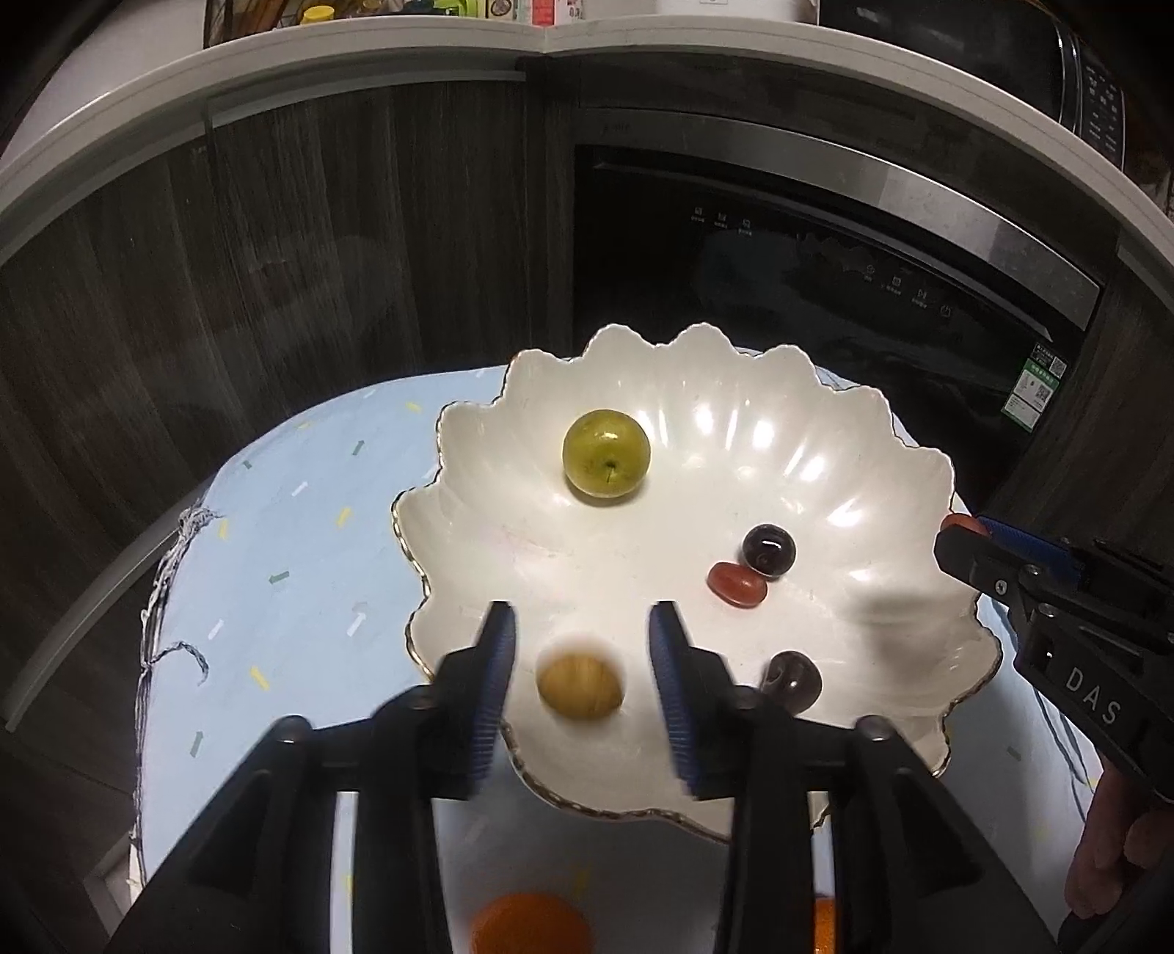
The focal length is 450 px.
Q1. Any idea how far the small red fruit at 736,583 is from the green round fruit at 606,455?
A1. about 9.2 cm

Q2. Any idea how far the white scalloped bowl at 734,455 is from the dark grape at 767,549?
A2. about 8.4 cm

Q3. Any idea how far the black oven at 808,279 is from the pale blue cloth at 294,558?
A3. about 49.5 cm

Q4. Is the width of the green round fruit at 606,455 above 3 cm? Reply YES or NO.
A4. YES

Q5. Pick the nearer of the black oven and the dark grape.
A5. the dark grape

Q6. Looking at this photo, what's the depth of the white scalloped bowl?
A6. about 27.6 cm

